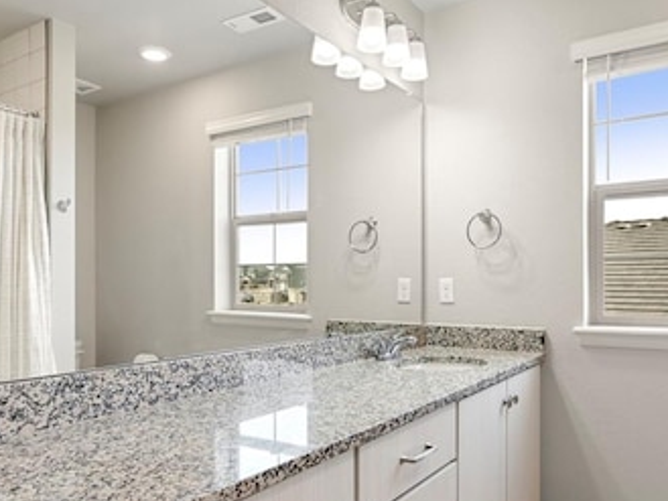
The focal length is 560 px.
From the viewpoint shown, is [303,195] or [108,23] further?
[303,195]

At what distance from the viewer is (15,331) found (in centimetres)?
118

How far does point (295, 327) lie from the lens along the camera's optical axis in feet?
6.66

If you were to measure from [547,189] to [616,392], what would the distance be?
889mm

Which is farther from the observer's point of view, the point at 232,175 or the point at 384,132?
the point at 384,132

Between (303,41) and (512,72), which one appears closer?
(303,41)

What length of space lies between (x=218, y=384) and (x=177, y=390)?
148mm

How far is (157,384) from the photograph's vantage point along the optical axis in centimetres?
146

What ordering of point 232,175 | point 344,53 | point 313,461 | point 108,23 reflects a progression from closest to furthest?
point 313,461
point 108,23
point 232,175
point 344,53

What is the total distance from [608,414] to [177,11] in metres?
2.14

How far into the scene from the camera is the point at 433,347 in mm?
2593

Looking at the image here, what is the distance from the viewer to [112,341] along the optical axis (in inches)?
55.1

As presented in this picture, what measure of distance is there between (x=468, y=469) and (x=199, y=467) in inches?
39.1

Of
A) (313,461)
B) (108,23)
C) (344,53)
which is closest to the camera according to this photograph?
(313,461)

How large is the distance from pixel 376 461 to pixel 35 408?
2.45ft

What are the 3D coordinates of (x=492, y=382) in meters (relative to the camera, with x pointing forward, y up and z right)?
(1.79, -0.44, 0.52)

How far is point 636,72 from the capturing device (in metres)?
2.27

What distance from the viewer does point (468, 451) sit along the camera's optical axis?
5.42ft

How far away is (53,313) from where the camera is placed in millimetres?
1288

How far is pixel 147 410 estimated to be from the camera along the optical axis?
1.39m

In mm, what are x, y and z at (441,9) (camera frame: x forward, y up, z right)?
(2755, 1156, 523)

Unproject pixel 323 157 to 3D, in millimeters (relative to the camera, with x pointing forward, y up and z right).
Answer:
(2167, 351, -37)

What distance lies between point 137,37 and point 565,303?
6.18 feet
